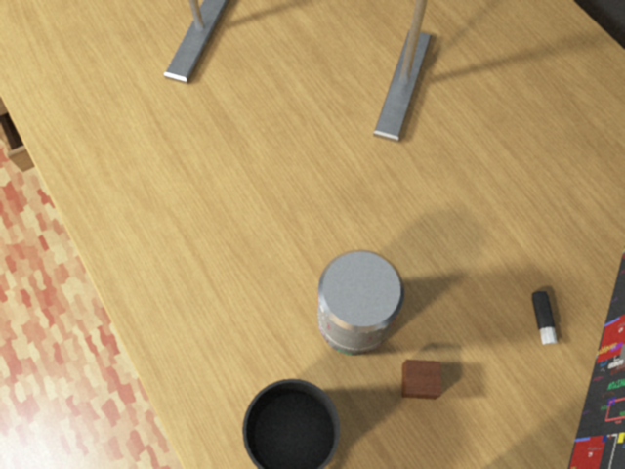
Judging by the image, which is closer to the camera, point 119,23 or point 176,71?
point 176,71

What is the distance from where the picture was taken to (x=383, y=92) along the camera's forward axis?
694mm

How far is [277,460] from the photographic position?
0.531 m

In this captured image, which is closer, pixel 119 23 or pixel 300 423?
pixel 300 423

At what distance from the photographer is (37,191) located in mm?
1416

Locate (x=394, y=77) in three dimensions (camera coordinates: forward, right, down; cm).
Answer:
(68.8, 9.8, -18.9)

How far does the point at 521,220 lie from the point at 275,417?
1.105ft

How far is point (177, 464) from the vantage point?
117.1 cm

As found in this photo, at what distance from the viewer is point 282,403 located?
551 mm

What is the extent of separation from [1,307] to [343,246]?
3.357 ft

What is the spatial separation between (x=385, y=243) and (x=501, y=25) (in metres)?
0.342

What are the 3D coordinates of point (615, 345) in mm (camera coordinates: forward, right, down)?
(534, 284, 104)

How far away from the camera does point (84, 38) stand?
73.0cm

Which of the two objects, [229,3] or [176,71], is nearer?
[176,71]

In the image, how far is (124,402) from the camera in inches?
48.03

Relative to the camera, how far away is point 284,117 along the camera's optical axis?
681 mm

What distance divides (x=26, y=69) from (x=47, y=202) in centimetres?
76.4
